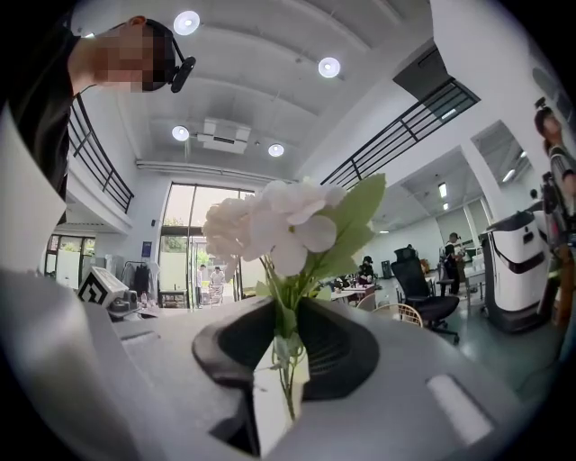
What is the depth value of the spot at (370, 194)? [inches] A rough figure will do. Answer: It's 4 in away.
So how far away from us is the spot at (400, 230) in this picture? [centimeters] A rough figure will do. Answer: The depth is 500 cm.
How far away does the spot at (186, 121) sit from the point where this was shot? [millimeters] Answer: 3141 mm from the camera.
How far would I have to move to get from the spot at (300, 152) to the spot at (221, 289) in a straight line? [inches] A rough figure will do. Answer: The distance is about 237 in.
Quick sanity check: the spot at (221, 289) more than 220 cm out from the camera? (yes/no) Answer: yes
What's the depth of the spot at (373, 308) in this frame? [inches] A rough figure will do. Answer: It's 40 in away.
